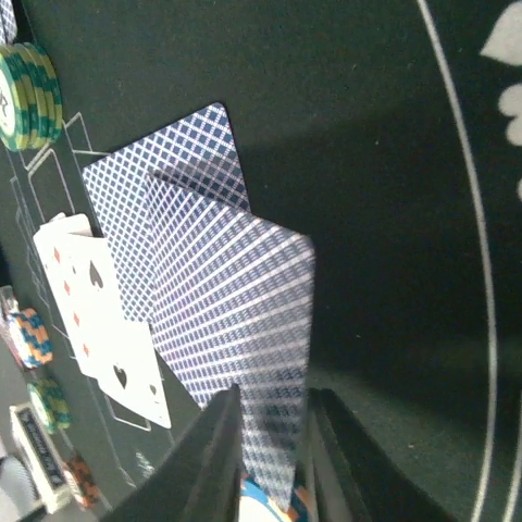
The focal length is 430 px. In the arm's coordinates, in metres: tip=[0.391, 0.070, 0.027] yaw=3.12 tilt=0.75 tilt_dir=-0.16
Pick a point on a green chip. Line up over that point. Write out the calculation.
Green chip: pixel (7, 97)
Where the gripper would land: (323, 374)
Gap right in the image ≈ -0.142 m
Gap up in the image ≈ 0.069 m
Image right, in the arm's axes = (cos(yaw), sin(yaw)) = (cos(3.12), sin(3.12)) = (-1.000, 0.022)
Image up, in the arm's axes = (-sin(yaw), cos(yaw)) = (-0.022, -1.000)
Move = gap right × image right + gap up × image up = -0.142 × (-1.000, 0.022) + 0.069 × (-0.022, -1.000) = (0.140, -0.072) m
Target = tip + move = (0.391, 0.070) + (0.140, -0.072) = (0.531, -0.002) m
Distance to move = √(0.140² + (-0.072)²) = 0.157 m
Lined up before moving (within 0.02 m)? 0.157 ≥ 0.02, so no
